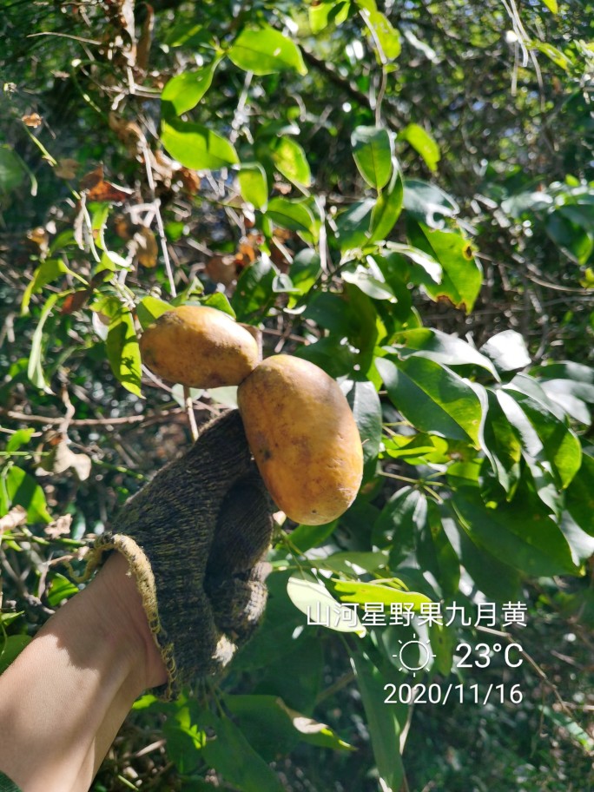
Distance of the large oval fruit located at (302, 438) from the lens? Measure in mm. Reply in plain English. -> The estimated depth of the large oval fruit located at (302, 438) from the camera is 555 mm.
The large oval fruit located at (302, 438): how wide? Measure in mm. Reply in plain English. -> The estimated width of the large oval fruit located at (302, 438) is 53 mm.
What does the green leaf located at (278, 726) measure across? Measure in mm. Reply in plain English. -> The estimated width of the green leaf located at (278, 726) is 35 mm.
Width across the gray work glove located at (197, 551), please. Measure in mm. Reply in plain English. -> The true width of the gray work glove located at (197, 551) is 92 mm.
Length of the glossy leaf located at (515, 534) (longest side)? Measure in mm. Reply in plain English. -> At its longest, the glossy leaf located at (515, 534) measures roughly 80 mm.
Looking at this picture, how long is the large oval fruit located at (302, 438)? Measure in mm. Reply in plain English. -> The length of the large oval fruit located at (302, 438) is about 87 mm.
